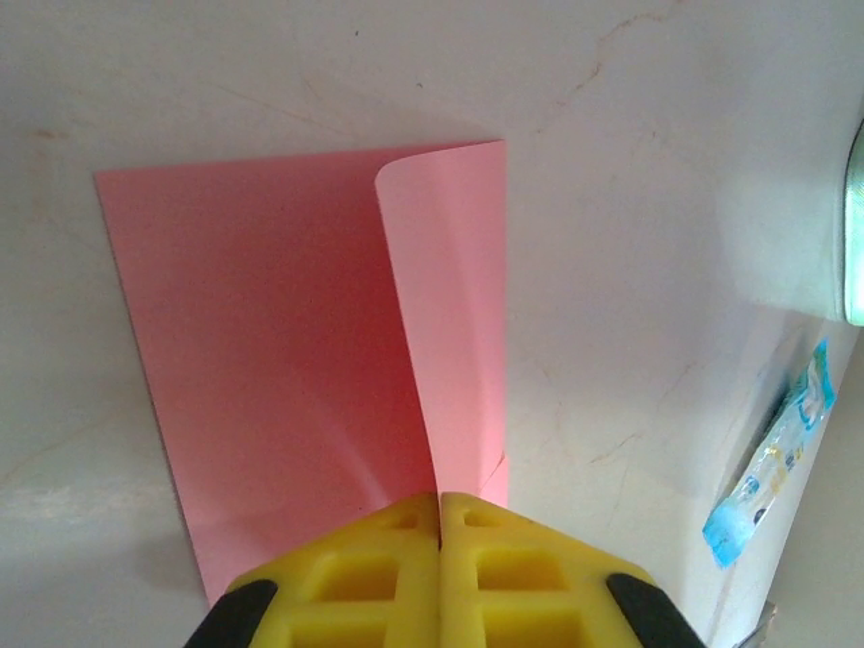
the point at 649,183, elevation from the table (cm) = 0
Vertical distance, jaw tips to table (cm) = 4
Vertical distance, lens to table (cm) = 10
